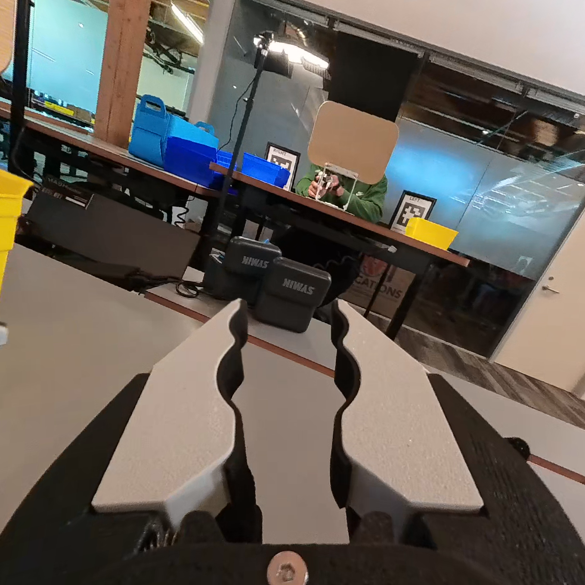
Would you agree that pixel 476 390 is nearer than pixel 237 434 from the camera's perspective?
No

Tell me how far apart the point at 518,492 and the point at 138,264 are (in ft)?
1.687

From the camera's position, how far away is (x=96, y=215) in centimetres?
52.1

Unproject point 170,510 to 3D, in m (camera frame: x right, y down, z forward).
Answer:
(-0.022, 0.040, 0.058)

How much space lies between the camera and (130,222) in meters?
0.516

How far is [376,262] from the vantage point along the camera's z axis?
12.550 feet

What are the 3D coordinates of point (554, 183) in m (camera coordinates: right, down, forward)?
(2.431, -0.962, 3.390)

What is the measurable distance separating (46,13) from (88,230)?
16.423ft

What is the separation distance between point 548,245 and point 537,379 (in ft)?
4.667

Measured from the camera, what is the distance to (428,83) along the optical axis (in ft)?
11.395

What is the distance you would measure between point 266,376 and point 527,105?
160.23 inches

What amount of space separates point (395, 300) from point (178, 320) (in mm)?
3789

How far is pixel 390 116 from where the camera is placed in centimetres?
145.3

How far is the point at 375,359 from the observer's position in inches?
3.85

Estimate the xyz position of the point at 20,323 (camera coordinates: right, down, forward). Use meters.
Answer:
(-0.210, 0.027, 0.265)

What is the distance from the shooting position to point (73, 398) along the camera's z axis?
209 millimetres

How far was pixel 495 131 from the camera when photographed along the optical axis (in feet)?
11.241

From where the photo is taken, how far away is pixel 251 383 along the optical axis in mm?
297

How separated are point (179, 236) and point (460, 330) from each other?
387.9 cm
